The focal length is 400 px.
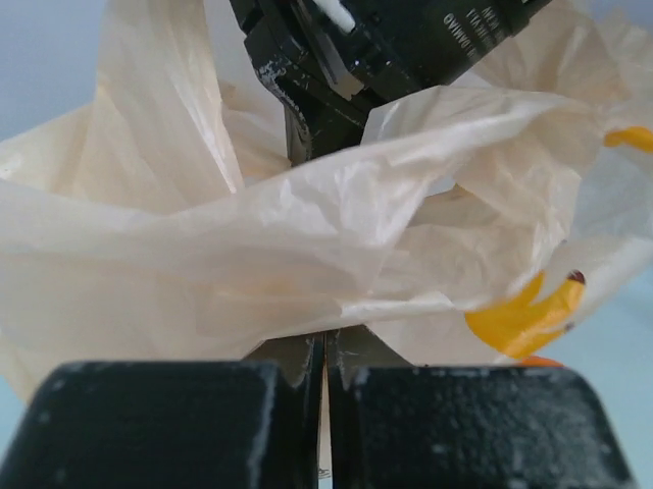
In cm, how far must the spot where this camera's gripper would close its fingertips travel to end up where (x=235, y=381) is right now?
11.5

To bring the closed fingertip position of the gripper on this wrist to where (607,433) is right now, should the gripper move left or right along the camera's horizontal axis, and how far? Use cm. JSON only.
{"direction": "right", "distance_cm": 2.4}

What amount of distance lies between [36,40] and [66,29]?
35 mm

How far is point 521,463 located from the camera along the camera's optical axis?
0.030 metres

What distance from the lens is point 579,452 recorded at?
1.19 inches

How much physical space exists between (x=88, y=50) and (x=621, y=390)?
67.3cm

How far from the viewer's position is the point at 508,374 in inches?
1.36

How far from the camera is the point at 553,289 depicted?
7.48 inches

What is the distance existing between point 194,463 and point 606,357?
1.512ft

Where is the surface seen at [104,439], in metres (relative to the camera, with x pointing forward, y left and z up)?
(0.031, 0.018, -0.015)

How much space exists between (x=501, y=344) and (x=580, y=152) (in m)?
0.099

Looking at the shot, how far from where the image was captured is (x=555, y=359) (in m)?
0.384

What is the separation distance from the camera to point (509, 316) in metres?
0.190

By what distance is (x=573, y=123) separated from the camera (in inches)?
7.41

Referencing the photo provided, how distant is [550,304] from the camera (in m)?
0.186

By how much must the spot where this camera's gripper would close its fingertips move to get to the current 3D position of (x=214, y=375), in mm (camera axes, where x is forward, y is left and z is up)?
(-114, 8, 6)

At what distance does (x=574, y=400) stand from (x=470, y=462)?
0.011 meters

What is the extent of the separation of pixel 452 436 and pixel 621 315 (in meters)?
0.472

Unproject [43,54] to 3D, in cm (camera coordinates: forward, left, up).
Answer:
(42.3, 30.7, 20.7)

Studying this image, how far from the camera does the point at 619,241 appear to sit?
0.196 meters

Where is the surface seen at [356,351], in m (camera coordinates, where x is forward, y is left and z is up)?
(0.087, -0.006, -0.023)
